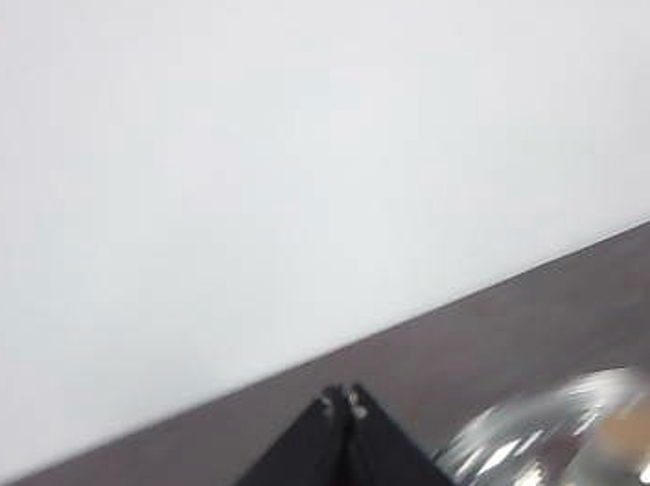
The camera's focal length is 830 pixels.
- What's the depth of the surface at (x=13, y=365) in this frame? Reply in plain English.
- Roughly 779 mm.
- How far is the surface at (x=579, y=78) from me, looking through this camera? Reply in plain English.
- Its depth is about 898 mm.
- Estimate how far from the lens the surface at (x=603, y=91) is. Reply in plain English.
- It's about 914 mm away.
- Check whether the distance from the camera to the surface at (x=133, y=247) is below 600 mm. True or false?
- False
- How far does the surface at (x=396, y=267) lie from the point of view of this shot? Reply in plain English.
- Its depth is about 891 mm.
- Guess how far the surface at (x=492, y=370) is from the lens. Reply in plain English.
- The camera is 775 mm from the surface at (x=492, y=370).
